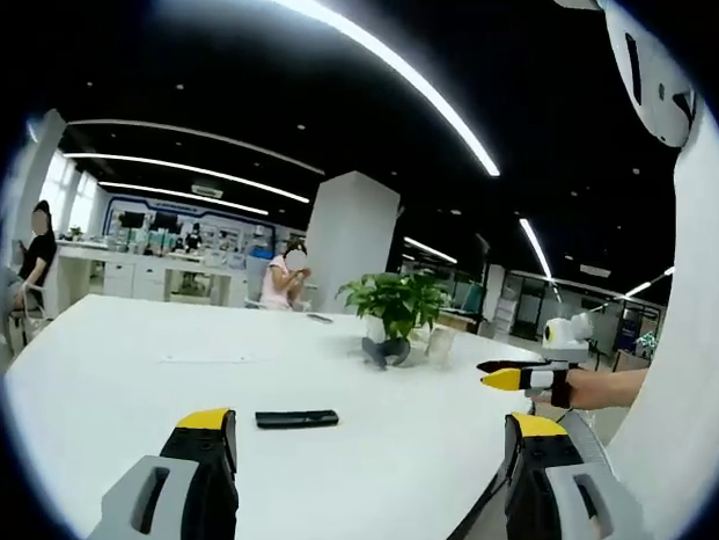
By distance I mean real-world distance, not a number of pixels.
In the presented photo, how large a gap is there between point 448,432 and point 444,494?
0.180 meters

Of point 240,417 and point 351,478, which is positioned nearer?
point 351,478

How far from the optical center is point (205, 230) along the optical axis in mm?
4158

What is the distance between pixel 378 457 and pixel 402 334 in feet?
1.696

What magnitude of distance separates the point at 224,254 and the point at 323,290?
4.497 feet

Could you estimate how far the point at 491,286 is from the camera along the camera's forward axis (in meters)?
4.546

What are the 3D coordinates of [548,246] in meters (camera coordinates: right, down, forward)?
(3.594, -0.548, 3.669)

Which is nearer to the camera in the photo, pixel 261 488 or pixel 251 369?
pixel 261 488

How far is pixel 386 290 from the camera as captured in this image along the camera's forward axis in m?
0.838

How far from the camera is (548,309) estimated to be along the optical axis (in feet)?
12.663

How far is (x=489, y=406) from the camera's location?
509 mm

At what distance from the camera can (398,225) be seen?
3.852 metres

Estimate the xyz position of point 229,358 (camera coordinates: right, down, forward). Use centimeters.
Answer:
(-33.8, 21.9, 53.8)

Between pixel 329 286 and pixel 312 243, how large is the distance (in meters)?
0.851

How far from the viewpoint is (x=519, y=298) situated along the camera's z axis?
4.303m

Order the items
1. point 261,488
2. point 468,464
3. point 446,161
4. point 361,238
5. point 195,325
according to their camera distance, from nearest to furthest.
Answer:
1. point 261,488
2. point 468,464
3. point 195,325
4. point 446,161
5. point 361,238

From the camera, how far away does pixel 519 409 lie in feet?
1.587
